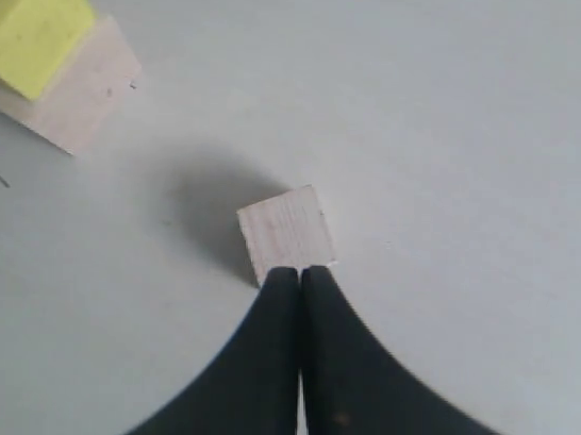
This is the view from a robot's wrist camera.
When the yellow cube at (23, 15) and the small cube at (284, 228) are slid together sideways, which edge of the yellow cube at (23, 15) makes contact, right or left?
right

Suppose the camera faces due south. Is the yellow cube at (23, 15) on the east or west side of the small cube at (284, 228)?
east

